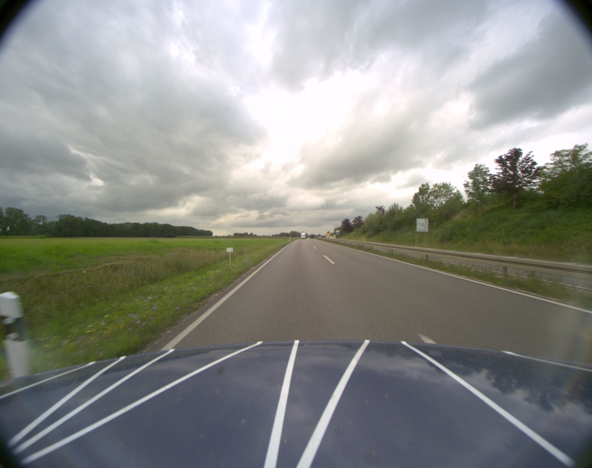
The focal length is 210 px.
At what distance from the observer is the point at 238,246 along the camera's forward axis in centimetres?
2343

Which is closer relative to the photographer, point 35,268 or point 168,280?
point 35,268

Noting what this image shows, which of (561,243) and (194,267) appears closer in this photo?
(194,267)

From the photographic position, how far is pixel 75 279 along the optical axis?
6.14 metres

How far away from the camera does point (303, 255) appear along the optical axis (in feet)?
53.8

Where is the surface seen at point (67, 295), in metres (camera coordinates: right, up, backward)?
(-6.14, -1.58, -5.55)

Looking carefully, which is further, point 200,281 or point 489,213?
point 489,213

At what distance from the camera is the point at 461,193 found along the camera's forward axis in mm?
36980

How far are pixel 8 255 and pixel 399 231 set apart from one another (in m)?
52.7

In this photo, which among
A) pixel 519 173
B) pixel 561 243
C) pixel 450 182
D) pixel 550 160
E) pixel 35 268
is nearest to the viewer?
pixel 35 268

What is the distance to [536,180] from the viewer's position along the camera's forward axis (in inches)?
945

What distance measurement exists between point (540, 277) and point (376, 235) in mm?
57045

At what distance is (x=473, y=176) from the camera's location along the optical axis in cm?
2969

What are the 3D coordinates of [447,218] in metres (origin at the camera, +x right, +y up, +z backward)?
(26.27, 3.19, -36.27)

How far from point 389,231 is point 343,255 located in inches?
1723

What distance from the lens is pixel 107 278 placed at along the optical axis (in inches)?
270

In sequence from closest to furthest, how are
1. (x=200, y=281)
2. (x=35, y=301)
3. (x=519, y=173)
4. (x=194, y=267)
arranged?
(x=35, y=301) → (x=200, y=281) → (x=194, y=267) → (x=519, y=173)

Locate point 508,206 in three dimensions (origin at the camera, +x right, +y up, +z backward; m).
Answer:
(27.86, 3.86, -27.36)

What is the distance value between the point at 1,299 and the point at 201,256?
8.80 meters

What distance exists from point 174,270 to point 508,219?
3401 cm

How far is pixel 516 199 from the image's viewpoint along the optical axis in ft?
83.6

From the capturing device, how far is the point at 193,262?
11.7 meters

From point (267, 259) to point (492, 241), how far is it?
80.4 ft
